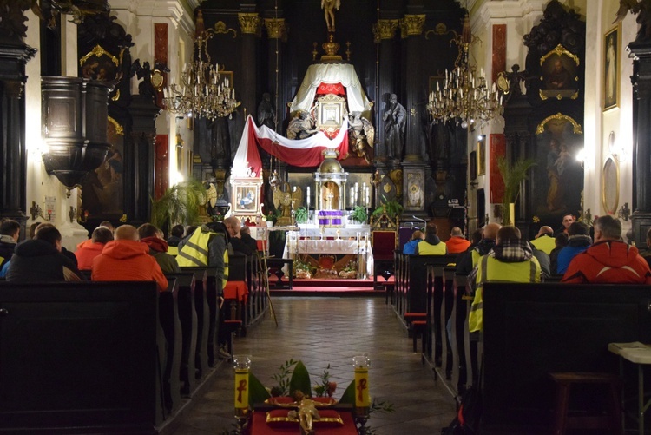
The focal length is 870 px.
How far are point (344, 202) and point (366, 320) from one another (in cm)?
1040

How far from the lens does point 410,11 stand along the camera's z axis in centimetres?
2450

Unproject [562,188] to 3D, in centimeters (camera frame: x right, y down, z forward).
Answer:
(547, -66, 2000)

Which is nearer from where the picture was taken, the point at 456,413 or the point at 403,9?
the point at 456,413

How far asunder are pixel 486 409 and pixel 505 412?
0.14 metres

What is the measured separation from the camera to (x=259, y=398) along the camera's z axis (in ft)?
16.3

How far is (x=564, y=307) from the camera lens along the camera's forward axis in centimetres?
623

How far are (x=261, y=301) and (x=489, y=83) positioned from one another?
9620 mm

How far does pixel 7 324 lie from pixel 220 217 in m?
16.8

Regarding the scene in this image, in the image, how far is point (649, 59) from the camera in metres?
12.5

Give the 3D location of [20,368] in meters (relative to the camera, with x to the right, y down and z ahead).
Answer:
(-2.10, 1.04, 5.99)

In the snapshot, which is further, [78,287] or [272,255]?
[272,255]

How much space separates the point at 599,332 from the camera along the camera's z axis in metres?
6.21

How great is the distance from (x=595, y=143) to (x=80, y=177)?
29.1 ft

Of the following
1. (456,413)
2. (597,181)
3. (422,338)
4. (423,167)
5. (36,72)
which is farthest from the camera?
(423,167)

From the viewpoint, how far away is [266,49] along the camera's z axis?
25.6 meters

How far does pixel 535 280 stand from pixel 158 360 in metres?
2.96

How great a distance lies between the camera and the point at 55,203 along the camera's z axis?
13953mm

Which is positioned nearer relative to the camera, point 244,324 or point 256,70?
point 244,324

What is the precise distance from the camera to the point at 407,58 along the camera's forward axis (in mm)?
24625

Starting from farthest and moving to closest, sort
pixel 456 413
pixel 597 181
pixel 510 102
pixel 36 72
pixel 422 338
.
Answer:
1. pixel 510 102
2. pixel 597 181
3. pixel 36 72
4. pixel 422 338
5. pixel 456 413

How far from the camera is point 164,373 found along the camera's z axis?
6.65m

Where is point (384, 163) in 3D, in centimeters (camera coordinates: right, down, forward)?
(168, -152, 2456)
